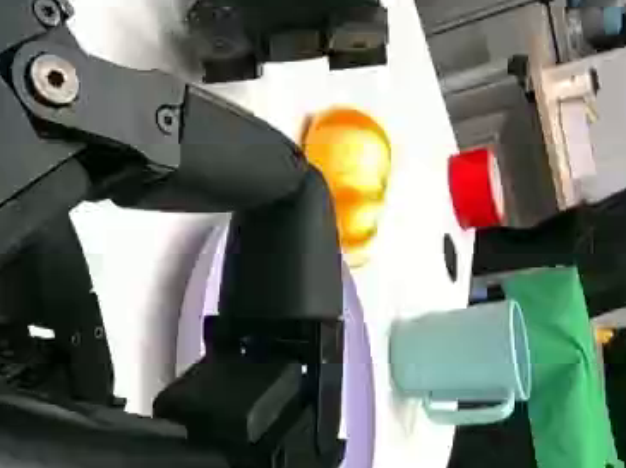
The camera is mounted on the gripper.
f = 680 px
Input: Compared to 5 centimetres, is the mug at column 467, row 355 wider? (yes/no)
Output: Yes
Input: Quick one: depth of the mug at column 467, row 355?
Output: Looks like 51.5 centimetres.
